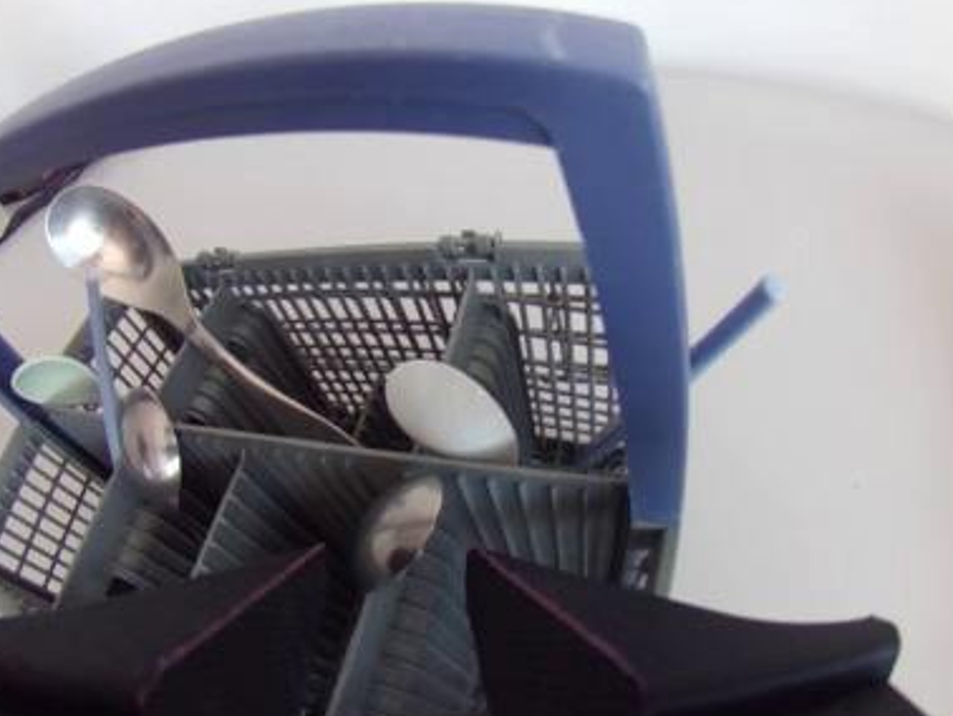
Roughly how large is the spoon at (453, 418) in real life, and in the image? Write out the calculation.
True size ≈ 3.0 cm
Opposite edges: (401, 366), (497, 462)
Apparent size = √((497 - 401)² + (462 - 366)²) = 136 px
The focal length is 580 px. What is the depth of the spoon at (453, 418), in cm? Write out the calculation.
Depth = focal length · true size / apparent size = 580 · 3.0 / 136 = 12.8 cm
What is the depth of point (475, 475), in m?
0.126
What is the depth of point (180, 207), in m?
0.521
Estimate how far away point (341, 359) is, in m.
0.207
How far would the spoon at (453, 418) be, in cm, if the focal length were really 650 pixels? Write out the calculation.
Depth = focal length · true size / apparent size = 650 · 3.0 / 136 = 14.3 cm
